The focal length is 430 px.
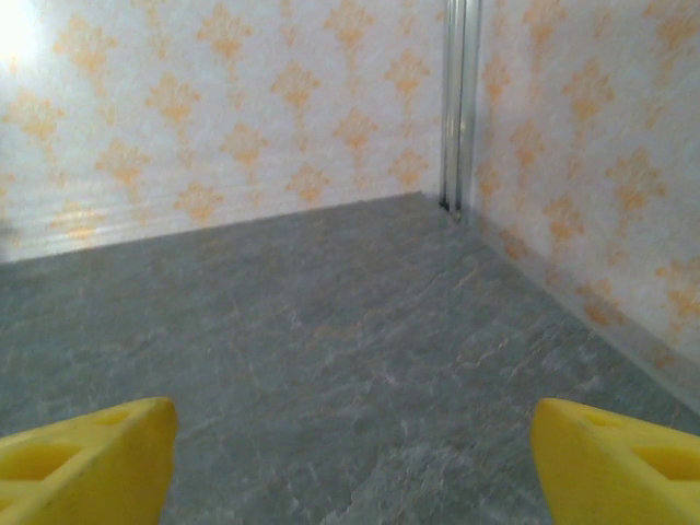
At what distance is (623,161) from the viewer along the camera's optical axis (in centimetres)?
35.1

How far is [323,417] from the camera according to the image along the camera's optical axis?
0.910ft

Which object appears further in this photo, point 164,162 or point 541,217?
point 164,162

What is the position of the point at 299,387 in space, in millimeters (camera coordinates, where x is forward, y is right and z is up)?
(302, -39, -91)

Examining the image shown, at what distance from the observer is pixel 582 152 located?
1.294ft

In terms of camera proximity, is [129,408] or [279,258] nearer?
[129,408]

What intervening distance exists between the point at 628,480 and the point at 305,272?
0.39 metres

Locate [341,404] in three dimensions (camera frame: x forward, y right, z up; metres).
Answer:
(0.286, -0.009, -0.097)

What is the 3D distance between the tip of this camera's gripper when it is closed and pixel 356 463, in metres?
0.17

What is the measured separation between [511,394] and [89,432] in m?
0.27

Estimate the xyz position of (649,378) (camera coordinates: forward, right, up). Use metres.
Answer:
(0.287, 0.200, -0.081)

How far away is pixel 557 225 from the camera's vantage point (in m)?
0.45

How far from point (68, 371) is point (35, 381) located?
0.073 ft

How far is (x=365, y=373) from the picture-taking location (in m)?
0.31

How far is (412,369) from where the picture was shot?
31.0cm

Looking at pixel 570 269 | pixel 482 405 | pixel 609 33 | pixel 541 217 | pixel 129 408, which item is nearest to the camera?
pixel 129 408

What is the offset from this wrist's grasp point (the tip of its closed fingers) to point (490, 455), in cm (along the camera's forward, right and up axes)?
(15.2, 7.8, -7.8)

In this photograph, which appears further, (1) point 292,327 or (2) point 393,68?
(2) point 393,68

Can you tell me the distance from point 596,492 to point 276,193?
529 millimetres

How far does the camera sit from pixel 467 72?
0.53m

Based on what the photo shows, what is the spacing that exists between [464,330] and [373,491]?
0.15m

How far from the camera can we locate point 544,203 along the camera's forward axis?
460 mm

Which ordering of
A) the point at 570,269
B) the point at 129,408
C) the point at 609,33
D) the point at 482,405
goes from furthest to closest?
1. the point at 570,269
2. the point at 609,33
3. the point at 482,405
4. the point at 129,408

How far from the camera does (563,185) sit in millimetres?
427

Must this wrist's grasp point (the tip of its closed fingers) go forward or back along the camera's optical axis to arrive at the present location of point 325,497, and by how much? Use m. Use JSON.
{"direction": "forward", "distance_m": 0.137}

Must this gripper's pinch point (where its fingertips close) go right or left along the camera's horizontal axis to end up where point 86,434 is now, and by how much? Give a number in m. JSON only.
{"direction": "left", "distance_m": 0.046}

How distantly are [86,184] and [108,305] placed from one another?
6.96 inches
